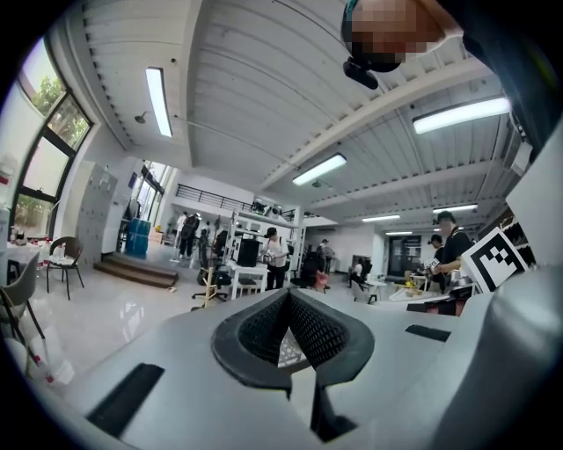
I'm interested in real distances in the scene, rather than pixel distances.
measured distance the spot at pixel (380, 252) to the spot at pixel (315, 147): 5.65 m
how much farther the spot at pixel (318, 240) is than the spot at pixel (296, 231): 2.21 m
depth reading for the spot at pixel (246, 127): 1.64 m
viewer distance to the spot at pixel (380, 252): 5.06 m
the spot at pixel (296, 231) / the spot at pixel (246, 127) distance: 2.84 m
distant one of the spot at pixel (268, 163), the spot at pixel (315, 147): the spot at pixel (268, 163)
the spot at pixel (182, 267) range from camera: 2.85 m
